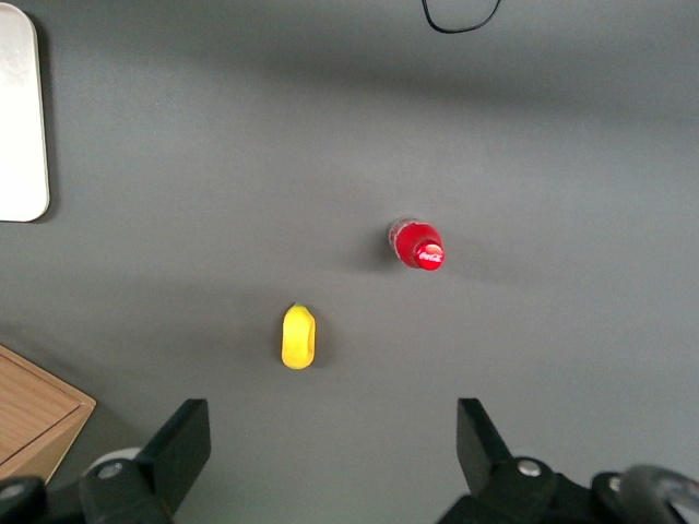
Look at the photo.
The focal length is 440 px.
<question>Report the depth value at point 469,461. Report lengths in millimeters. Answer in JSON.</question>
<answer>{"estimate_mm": 128}</answer>
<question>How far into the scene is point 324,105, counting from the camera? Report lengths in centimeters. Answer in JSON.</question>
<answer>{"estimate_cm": 55.9}</answer>
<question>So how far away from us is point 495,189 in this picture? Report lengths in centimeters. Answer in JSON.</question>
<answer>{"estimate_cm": 59.3}</answer>
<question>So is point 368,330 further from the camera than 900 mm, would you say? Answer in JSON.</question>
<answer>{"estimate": false}</answer>
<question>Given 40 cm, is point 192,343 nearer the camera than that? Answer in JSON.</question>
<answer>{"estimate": false}</answer>
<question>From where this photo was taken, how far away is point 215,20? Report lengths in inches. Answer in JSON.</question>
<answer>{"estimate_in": 20.9}</answer>
